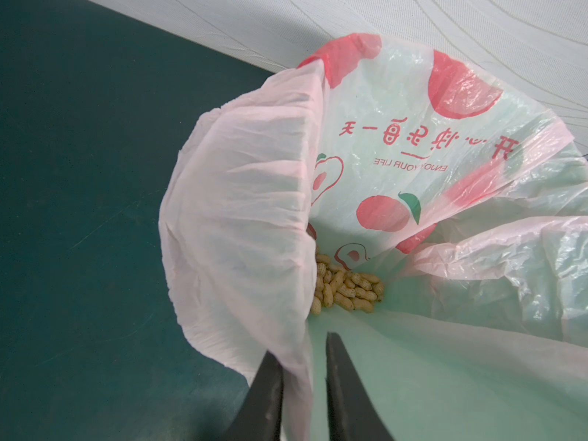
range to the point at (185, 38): 39.7 cm
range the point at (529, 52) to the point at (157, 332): 62.0 cm
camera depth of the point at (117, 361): 27.6 cm
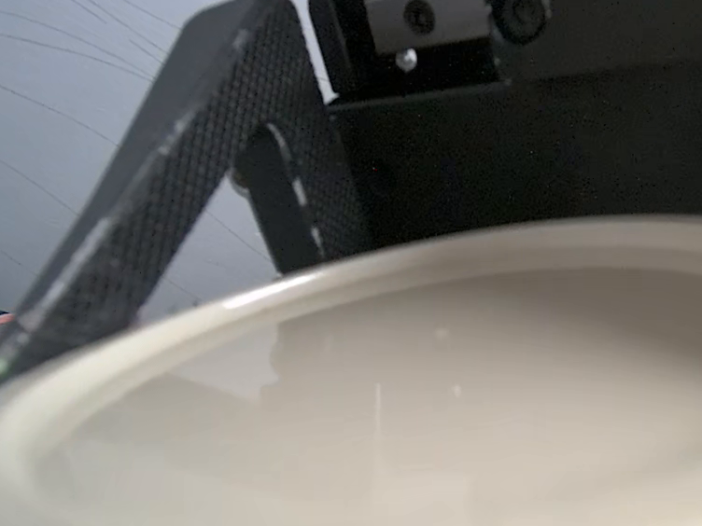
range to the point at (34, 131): 79.0 cm
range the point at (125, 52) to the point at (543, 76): 72.5 cm
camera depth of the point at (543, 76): 9.3 cm
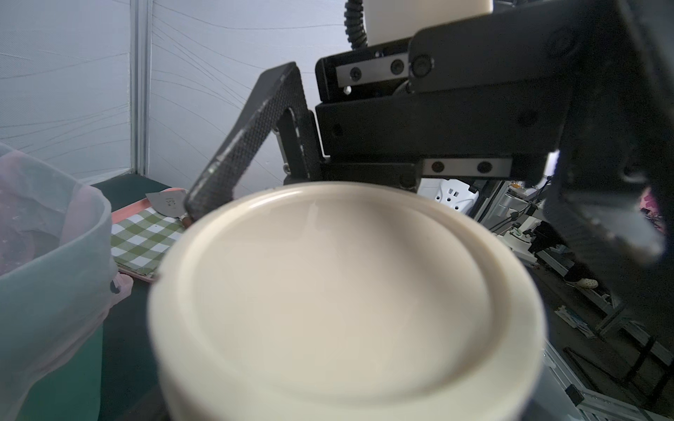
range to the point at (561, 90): 8.1 cm
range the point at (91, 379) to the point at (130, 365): 12.7 cm
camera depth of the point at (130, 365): 31.8 cm
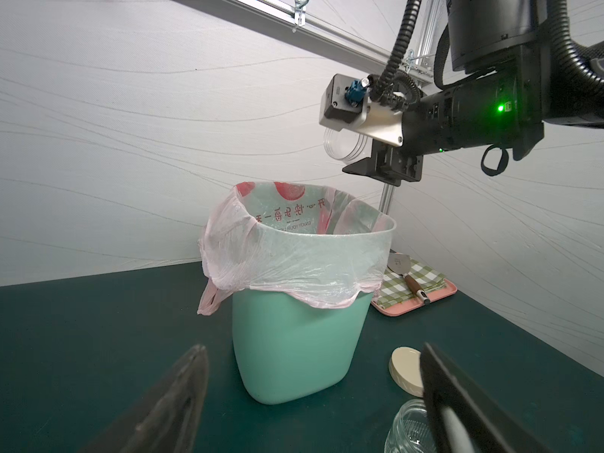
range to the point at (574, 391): 45.8 cm
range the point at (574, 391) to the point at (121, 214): 94.6 cm
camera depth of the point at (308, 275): 27.9 cm
